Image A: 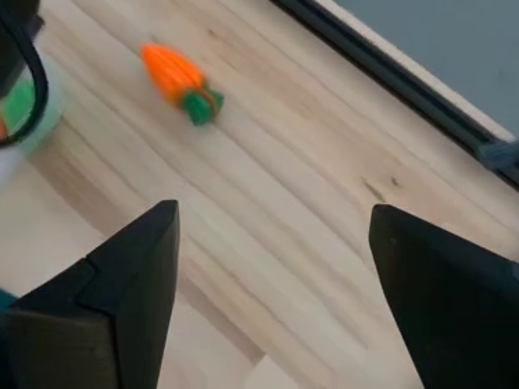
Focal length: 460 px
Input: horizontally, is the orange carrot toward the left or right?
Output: left
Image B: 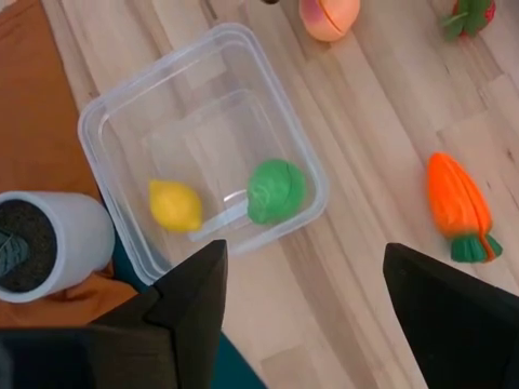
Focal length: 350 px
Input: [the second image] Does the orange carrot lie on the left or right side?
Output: right
